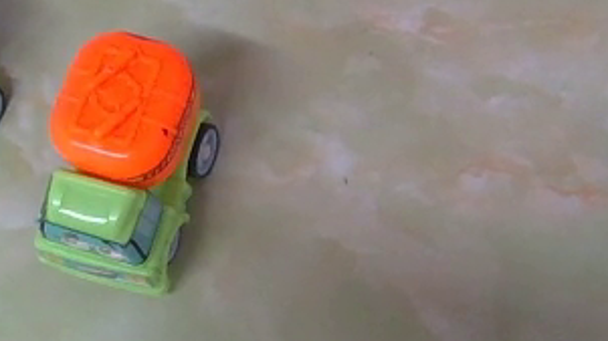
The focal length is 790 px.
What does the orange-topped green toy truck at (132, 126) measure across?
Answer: 3.1 cm
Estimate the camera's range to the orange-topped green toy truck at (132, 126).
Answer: 15.3 cm
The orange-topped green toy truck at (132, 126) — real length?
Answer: 5.3 cm
